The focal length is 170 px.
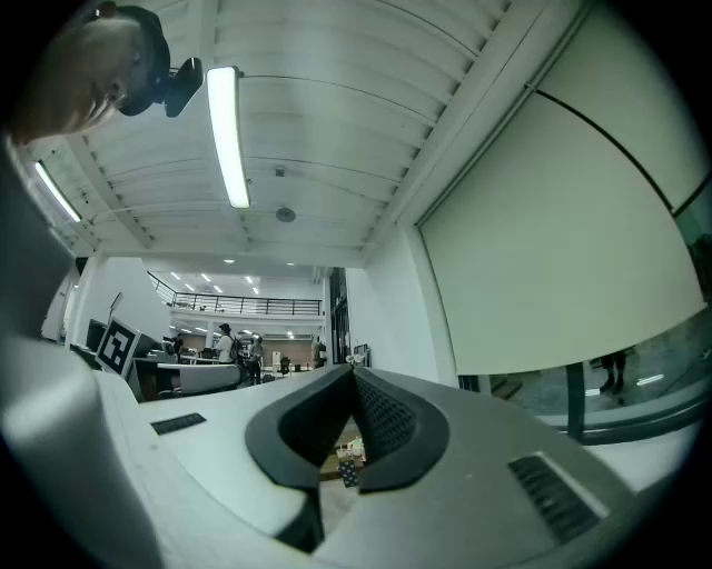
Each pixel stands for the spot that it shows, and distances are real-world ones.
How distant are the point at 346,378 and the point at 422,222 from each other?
1.87 metres

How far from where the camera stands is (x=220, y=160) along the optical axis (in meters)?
0.83

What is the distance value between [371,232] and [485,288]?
1.61 meters

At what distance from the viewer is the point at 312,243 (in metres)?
2.38

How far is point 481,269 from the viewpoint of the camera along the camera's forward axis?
1021mm

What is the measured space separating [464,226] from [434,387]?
1477 mm

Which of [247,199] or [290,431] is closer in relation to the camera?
[290,431]

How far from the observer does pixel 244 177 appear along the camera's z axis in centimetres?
101.0

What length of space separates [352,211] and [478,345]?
180.6 cm

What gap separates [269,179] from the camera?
1366 millimetres

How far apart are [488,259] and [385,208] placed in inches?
50.07

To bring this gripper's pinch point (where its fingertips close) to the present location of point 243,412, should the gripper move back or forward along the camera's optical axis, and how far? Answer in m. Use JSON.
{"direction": "back", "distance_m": 0.059}

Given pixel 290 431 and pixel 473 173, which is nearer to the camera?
pixel 290 431

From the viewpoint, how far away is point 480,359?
3.173 ft

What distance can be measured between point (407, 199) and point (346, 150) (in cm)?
73.6

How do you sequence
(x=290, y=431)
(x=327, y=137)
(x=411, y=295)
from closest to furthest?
(x=290, y=431) < (x=327, y=137) < (x=411, y=295)

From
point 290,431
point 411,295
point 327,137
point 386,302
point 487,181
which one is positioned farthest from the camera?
point 386,302

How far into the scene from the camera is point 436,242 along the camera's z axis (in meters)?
1.47

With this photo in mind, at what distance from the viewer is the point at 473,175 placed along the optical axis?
1.01 m

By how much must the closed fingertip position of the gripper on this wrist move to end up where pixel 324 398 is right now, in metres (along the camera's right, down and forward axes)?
(-0.006, 0.005, -0.031)

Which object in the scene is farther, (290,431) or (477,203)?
(477,203)

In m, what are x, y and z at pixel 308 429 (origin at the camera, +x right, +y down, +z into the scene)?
(-0.019, 0.067, 0.062)

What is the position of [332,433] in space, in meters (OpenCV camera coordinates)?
(-0.010, 0.085, 0.076)

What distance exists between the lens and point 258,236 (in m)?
2.11

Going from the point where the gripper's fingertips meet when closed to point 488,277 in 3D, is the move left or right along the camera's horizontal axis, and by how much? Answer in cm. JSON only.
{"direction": "right", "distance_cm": 95.5}

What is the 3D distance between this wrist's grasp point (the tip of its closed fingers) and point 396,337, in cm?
177.8

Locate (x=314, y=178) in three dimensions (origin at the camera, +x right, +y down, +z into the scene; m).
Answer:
(-0.348, -1.011, 1.432)
